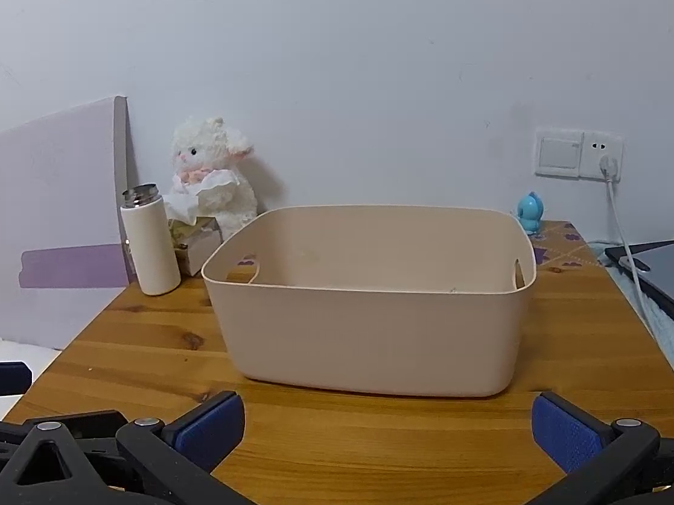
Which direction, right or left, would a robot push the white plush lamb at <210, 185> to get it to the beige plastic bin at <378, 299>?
right
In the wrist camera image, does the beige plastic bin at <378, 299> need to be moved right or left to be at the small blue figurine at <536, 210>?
right
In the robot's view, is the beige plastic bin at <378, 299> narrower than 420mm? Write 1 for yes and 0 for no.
1
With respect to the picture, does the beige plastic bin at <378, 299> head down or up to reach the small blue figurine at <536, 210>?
up
